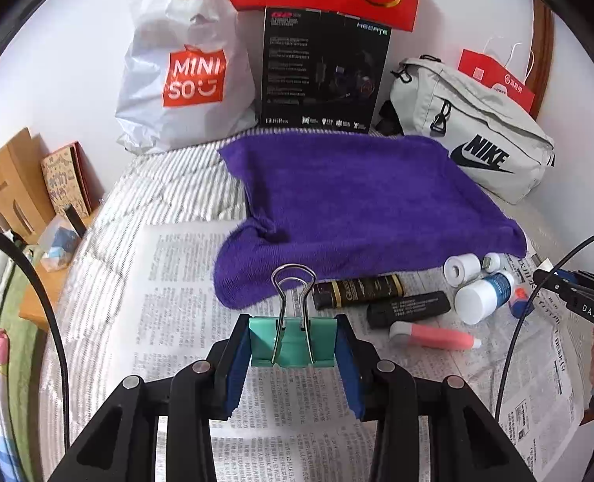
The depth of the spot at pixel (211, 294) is 7.0 inches.
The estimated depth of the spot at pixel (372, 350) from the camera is 3.2 inches.
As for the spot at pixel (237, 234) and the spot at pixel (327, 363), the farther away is the spot at pixel (237, 234).
